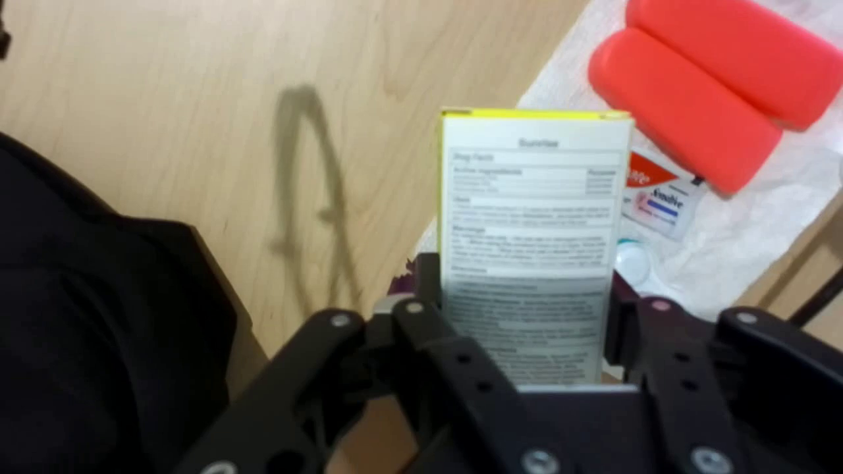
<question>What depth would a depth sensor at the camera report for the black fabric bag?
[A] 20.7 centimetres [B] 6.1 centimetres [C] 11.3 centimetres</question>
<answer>A</answer>
